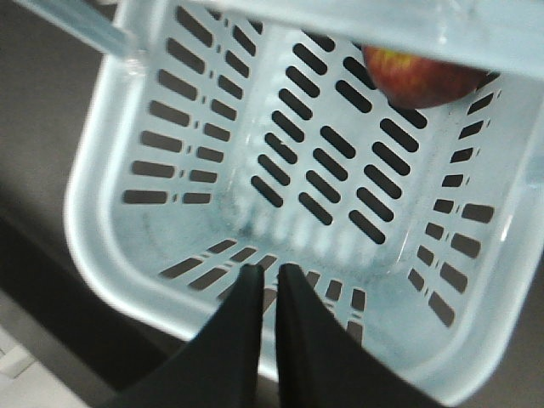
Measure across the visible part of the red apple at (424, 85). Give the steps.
Real size ≈ 6.2 cm
Opposite edges: (368, 73), (467, 94)
Size in pixels = sqrt((467 - 368)^2 + (94 - 73)^2) = 101 px
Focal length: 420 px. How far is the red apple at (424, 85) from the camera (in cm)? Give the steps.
Distance from the camera = focal length * real size / size in pixels = 420 * 6.2 / 101 = 25.8 cm
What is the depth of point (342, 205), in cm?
32.8
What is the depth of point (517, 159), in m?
0.19
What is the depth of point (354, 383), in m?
0.06
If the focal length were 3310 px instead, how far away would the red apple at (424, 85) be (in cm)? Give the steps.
Distance from the camera = focal length * real size / size in pixels = 3310 * 6.2 / 101 = 203.2 cm
